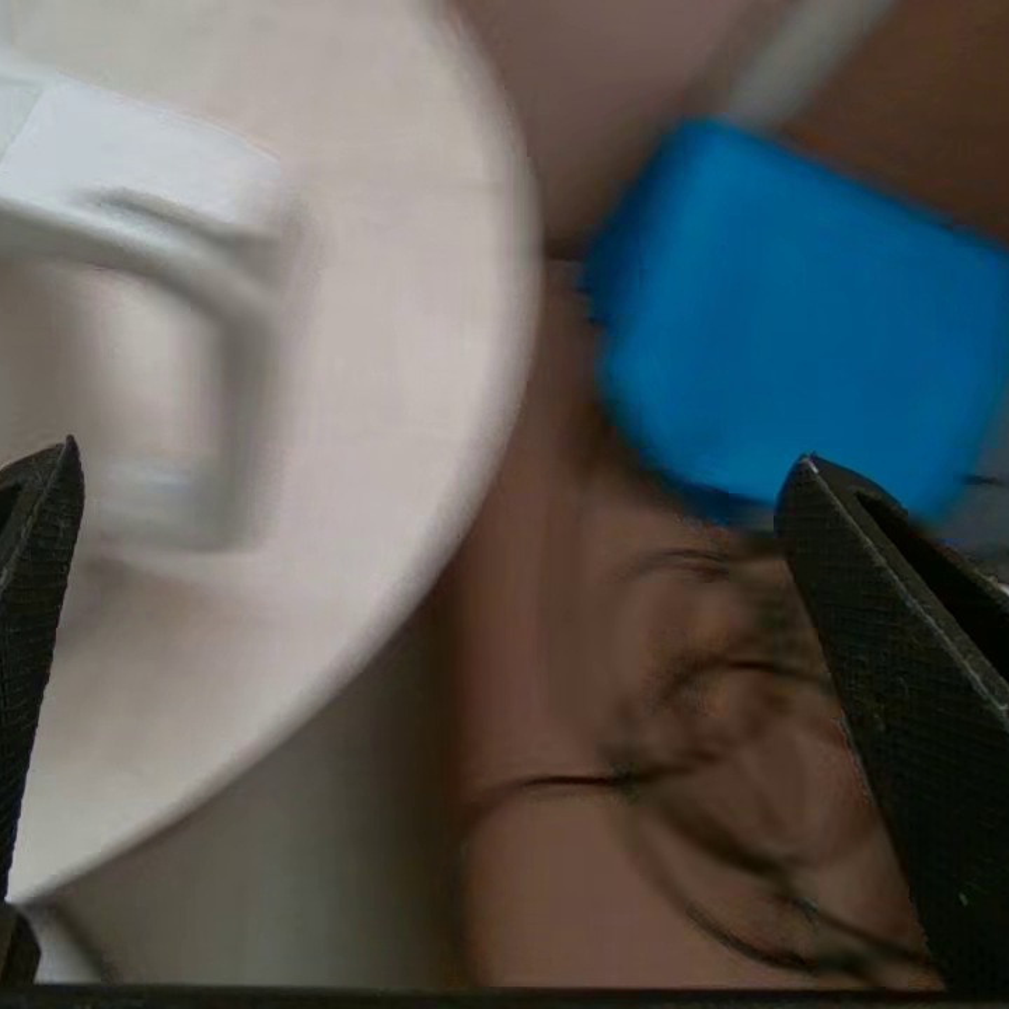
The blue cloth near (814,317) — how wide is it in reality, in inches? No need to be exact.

About 13 inches

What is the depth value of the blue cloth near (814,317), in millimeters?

About 618 millimeters

